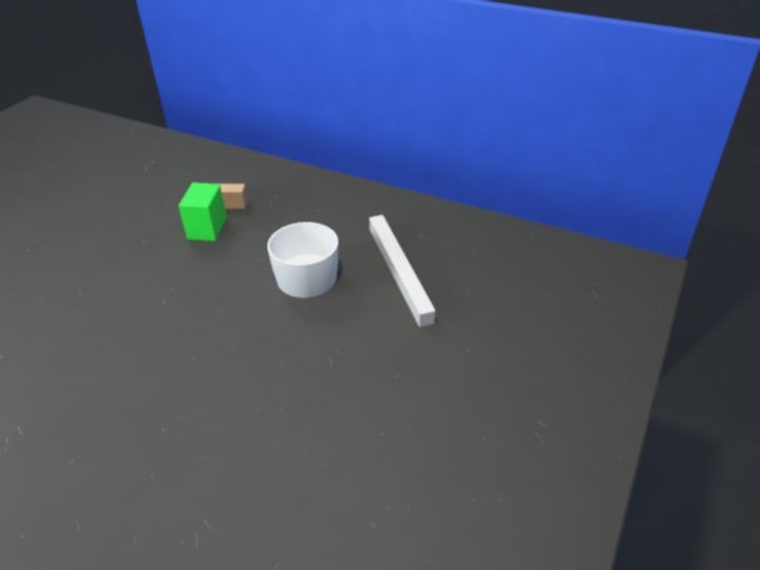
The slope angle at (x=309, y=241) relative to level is 85°.
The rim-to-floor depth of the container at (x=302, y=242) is 5 centimetres.
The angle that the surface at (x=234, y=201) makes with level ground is 90°.
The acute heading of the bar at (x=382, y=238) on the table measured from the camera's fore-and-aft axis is 16°.
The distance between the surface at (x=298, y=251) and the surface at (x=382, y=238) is 11 centimetres.
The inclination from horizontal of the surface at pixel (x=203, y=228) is 90°.
